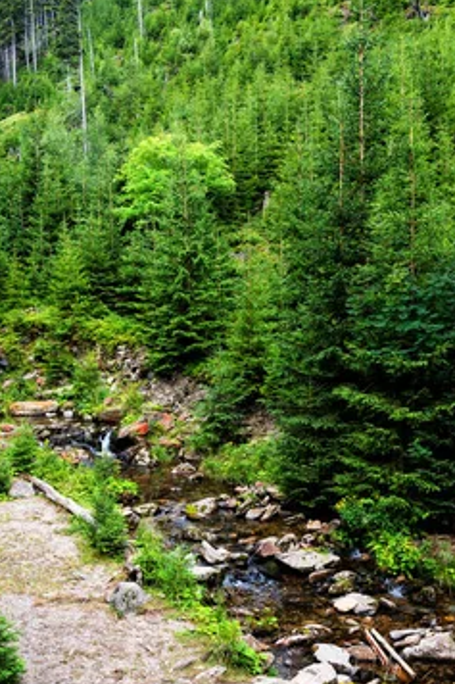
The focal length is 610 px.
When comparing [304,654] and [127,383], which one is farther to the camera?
[127,383]

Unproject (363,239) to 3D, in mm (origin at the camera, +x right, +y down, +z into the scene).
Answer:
(3240, -2434, 15311)

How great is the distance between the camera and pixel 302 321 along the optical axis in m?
15.6

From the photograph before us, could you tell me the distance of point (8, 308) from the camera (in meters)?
34.1

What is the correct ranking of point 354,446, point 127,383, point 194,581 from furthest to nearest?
1. point 127,383
2. point 354,446
3. point 194,581

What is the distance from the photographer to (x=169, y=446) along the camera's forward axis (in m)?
21.8

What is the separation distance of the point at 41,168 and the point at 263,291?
25.9 meters

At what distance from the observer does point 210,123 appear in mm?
43110

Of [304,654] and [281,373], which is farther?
[281,373]

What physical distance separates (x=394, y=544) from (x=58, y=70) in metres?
72.8

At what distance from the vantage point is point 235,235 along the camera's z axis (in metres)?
33.0

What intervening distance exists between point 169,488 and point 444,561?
27.3 ft

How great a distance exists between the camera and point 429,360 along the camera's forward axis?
13906mm

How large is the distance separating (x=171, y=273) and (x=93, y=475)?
421 inches

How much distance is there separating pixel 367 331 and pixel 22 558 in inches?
360

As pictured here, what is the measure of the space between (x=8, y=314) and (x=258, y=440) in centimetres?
1943

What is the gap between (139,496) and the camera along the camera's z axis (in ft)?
57.8

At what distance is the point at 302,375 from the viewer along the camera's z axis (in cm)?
1605

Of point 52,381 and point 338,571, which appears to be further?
point 52,381

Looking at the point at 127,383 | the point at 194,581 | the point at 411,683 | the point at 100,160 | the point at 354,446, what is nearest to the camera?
the point at 411,683

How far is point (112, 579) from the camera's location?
11.5 metres

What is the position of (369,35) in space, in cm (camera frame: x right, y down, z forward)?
(337, -734, 1569)

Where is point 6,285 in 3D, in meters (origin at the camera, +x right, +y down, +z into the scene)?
(-12.67, -3.22, 34.48)
